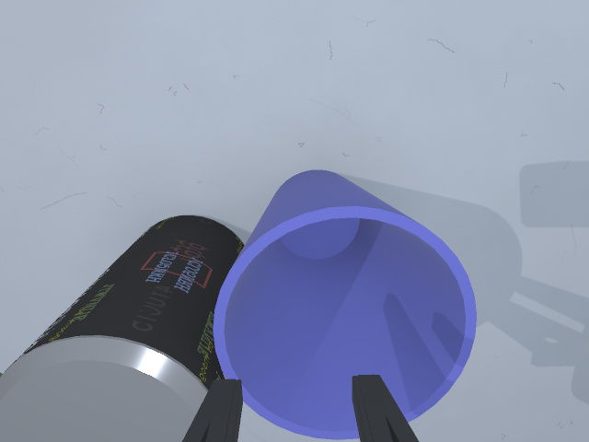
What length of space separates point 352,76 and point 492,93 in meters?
0.07

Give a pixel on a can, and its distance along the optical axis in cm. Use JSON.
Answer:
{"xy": [128, 345], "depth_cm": 11.0}

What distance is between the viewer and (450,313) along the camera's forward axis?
12.5 centimetres

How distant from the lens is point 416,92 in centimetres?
20.7

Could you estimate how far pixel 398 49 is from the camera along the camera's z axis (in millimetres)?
201

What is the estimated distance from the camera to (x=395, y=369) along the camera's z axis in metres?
0.14

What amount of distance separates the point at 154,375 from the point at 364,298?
0.10 meters

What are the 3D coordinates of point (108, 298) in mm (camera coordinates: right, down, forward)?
(-57, 24, 130)

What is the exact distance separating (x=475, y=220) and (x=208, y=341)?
0.16m

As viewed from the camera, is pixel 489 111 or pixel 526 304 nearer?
pixel 489 111

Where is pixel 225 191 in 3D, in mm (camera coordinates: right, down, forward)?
(-36, -15, 220)

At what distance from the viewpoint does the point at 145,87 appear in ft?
0.67

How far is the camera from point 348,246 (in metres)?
0.23

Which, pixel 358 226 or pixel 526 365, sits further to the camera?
pixel 526 365

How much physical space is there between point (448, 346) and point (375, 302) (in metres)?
0.05

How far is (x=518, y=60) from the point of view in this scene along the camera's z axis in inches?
8.03

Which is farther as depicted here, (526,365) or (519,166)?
(526,365)

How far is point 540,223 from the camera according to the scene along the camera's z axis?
228 millimetres

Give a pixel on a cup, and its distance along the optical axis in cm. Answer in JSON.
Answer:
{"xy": [340, 308], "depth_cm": 18.3}
